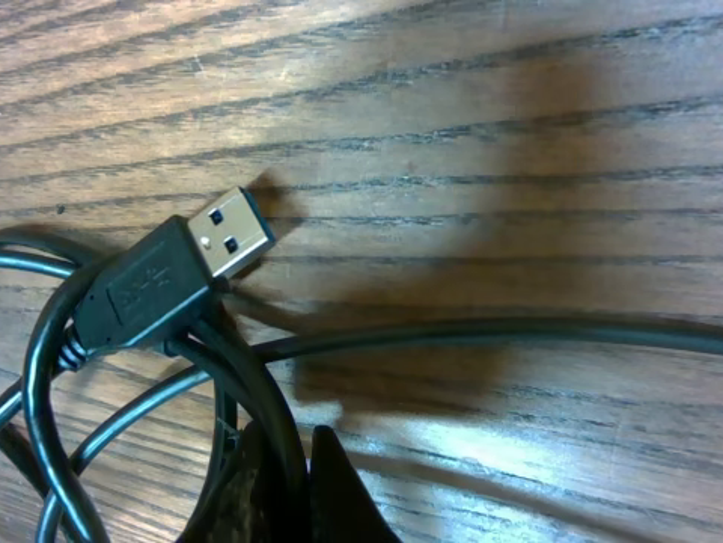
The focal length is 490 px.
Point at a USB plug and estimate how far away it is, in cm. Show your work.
Location: (222, 234)
Endpoints: (82, 343), (258, 213)
Span in pixels = sqrt((258 - 82)^2 + (343 - 213)^2) = 219 px
Actual span: about 4.1 cm
Depth = focal length * actual span / span in pixels = 490 * 4.1 / 219 = 9.2 cm
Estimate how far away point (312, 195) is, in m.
0.092
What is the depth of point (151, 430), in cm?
12.7
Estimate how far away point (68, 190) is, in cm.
11.2
